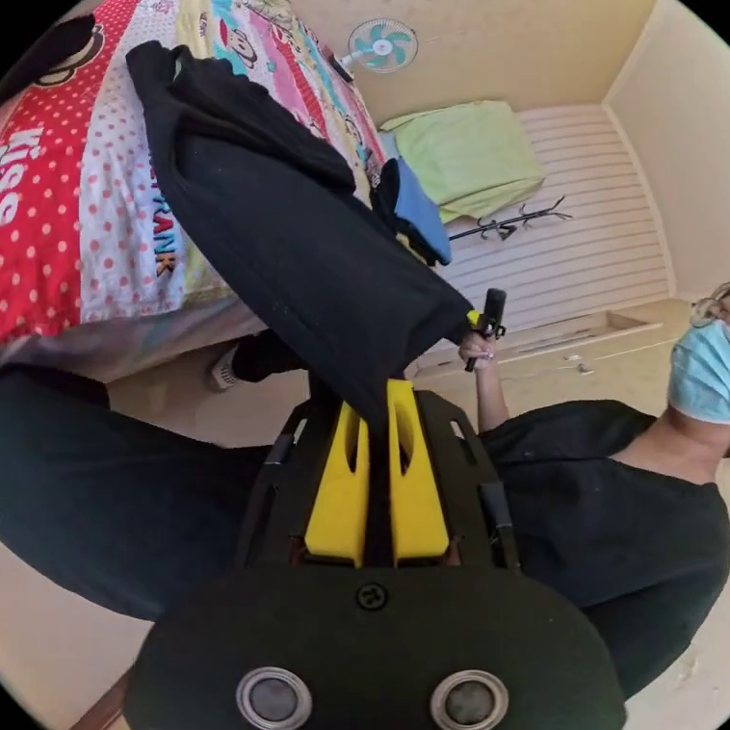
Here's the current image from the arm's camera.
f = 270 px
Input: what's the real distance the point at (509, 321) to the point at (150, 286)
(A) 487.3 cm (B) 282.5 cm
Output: (B)
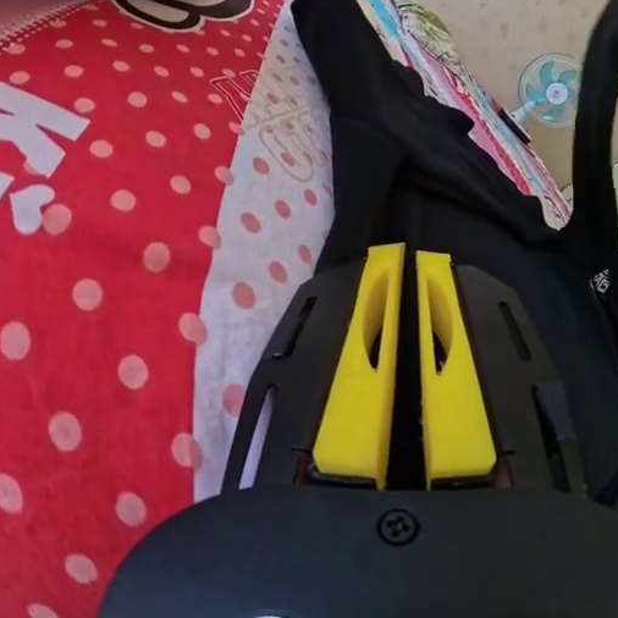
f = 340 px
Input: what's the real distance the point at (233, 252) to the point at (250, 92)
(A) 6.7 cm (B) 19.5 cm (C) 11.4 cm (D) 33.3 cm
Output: (C)
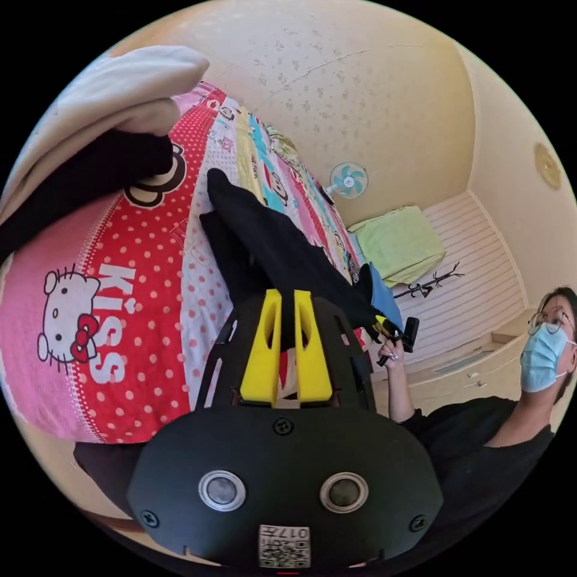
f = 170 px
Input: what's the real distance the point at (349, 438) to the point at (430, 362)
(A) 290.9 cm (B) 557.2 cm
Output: (A)
